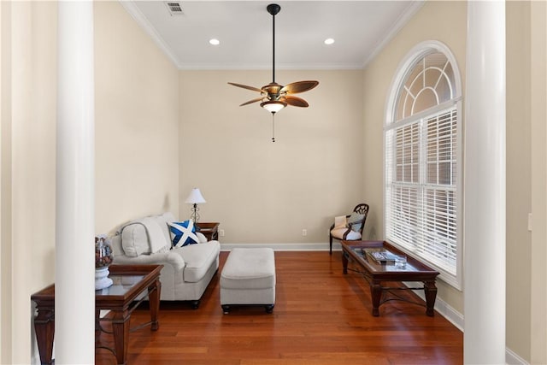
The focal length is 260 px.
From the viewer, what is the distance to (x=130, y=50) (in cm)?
324

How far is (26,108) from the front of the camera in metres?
1.70

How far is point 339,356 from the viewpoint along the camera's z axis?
2.09 meters

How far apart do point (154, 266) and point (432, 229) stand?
10.1ft

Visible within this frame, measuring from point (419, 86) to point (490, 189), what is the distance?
2.76 m

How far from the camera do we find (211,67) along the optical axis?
196 inches

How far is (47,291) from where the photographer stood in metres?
1.84

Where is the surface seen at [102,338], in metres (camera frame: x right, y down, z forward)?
(-1.53, 1.40, 2.33)

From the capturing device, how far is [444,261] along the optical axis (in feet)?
9.24

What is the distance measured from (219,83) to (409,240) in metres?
4.26

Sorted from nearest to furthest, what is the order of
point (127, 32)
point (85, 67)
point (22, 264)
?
point (85, 67) → point (22, 264) → point (127, 32)

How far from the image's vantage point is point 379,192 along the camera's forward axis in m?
4.41

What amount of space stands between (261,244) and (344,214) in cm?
172

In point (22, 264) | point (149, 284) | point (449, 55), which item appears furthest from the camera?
point (449, 55)

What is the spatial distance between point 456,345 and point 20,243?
3404 mm

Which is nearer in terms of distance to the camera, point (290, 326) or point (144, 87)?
point (290, 326)

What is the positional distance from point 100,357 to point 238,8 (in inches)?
154

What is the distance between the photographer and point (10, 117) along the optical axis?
1.58 metres

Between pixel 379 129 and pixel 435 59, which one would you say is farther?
pixel 379 129

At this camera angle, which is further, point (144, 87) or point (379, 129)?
point (379, 129)

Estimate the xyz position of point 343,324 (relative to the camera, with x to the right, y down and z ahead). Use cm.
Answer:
(68, 139, 254)

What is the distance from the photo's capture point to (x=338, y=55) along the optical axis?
4.62 meters

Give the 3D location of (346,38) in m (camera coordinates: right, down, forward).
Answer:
(1.14, -2.24, 4.04)
